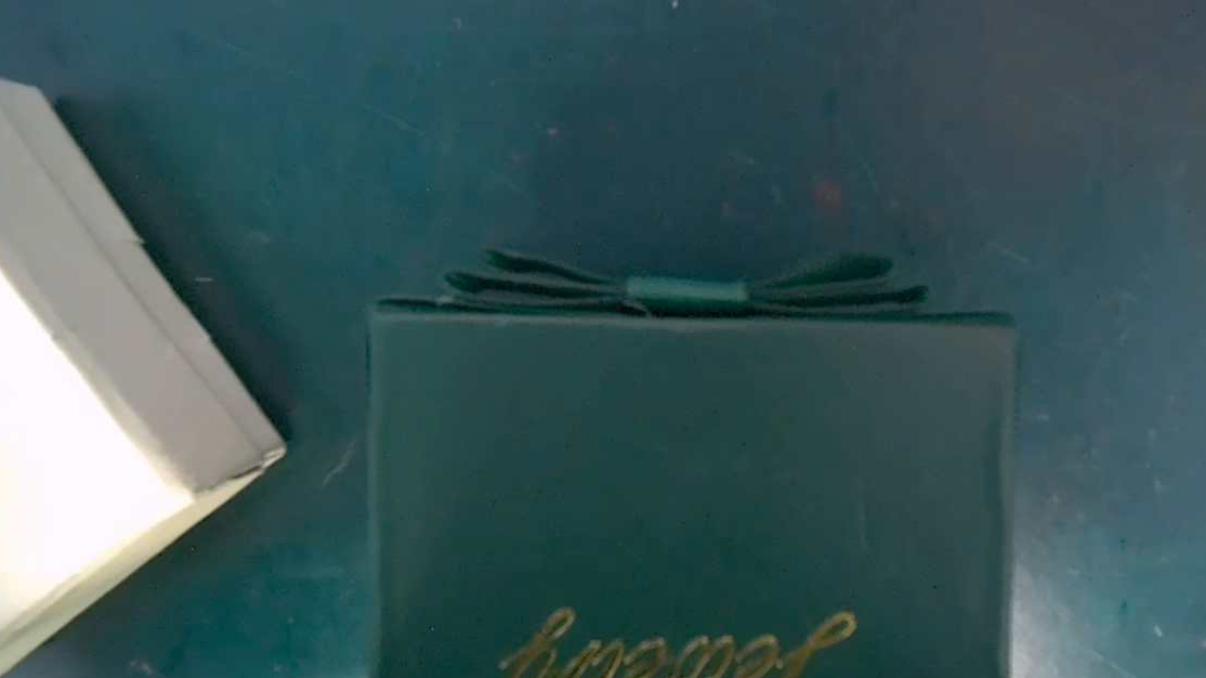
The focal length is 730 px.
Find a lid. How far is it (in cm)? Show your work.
Location: (686, 562)
Edge pixels: (375, 643), (1009, 645)
Size in pixels = √((1009 − 375)² + (645 − 643)²) = 634 px
Real size ≈ 7.9 cm
Depth = focal length × real size / size in pixels = 730 × 7.9 / 634 = 9.1 cm
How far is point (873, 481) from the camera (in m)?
0.091
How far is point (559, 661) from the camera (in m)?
0.090
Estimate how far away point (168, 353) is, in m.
0.135
